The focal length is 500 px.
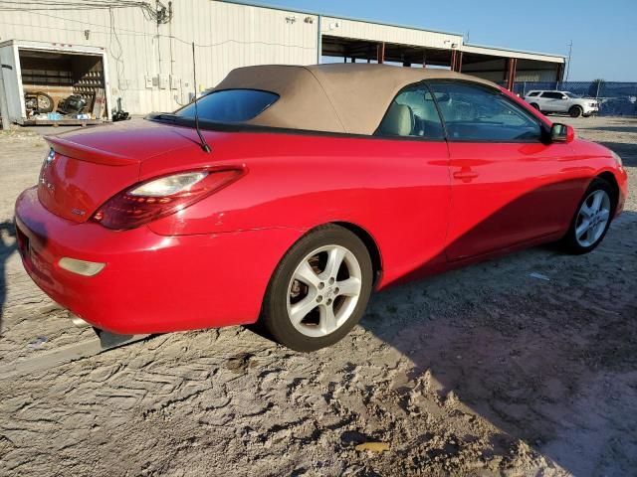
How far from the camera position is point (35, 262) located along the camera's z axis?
238 cm

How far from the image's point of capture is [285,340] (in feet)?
8.50

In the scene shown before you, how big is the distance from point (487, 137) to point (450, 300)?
1.17 meters

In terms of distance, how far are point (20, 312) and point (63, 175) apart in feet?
3.90

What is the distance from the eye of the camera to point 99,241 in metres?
2.06

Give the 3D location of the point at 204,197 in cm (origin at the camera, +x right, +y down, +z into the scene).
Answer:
(-48, -18, 213)

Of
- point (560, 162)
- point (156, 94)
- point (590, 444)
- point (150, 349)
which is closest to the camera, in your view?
point (590, 444)

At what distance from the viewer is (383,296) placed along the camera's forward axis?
11.5ft

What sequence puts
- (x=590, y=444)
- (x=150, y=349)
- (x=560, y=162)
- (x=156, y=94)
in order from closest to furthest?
(x=590, y=444)
(x=150, y=349)
(x=560, y=162)
(x=156, y=94)

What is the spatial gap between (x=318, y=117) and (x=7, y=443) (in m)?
2.06

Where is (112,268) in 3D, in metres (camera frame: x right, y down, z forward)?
(-0.83, 0.12, 2.03)

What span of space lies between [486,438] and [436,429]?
0.67 ft

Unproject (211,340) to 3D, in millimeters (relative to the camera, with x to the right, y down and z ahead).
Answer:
(-607, 579, 2852)

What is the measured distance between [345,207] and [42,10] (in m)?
22.8

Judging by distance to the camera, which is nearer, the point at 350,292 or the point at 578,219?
the point at 350,292

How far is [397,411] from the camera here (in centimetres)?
227

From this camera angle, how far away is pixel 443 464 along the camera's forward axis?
1.95 metres

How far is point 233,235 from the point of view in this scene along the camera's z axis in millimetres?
2211

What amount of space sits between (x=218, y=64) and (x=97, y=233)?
25.0 metres

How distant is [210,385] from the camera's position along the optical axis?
2426 mm

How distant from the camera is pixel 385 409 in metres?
2.28

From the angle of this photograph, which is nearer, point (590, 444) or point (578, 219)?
point (590, 444)

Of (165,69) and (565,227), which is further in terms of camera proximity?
(165,69)
